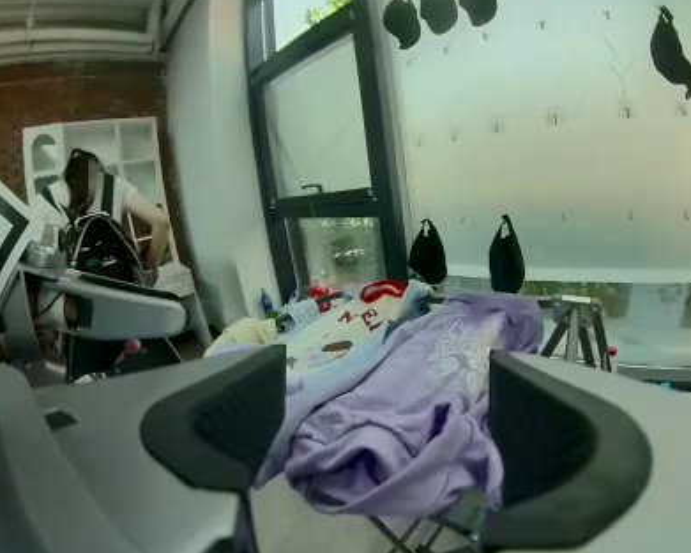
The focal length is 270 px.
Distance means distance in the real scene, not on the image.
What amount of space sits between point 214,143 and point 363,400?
1.540 meters

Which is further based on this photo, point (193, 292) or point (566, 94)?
point (193, 292)

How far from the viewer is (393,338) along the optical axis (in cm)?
48.6

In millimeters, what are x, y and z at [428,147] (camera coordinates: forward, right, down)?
(889, 306, -482)

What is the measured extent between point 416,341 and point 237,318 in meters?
1.715

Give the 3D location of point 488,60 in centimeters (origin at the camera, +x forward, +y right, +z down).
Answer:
(61.2, 45.4, -69.6)

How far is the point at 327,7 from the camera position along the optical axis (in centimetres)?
89.6

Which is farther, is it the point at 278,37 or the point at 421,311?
the point at 278,37

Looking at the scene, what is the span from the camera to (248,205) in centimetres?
157.2

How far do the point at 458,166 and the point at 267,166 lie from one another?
114.2cm

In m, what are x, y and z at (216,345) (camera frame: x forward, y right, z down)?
(0.654, -0.320, 0.176)

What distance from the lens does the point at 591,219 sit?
604 millimetres

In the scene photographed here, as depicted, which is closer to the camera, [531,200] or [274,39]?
[531,200]

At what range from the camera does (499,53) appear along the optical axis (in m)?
0.578

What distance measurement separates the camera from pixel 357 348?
20.46 inches

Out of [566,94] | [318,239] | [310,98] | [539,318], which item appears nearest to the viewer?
[539,318]

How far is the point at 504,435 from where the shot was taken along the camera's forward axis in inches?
2.95

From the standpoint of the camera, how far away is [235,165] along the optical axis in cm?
146.1

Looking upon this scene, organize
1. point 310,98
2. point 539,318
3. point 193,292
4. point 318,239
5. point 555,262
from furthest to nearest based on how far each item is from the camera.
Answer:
1. point 193,292
2. point 318,239
3. point 310,98
4. point 555,262
5. point 539,318

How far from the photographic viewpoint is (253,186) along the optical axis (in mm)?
1566

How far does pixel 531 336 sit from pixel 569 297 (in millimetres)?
110

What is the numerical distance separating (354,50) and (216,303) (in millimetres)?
2067

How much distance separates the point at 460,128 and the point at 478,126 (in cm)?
6.5
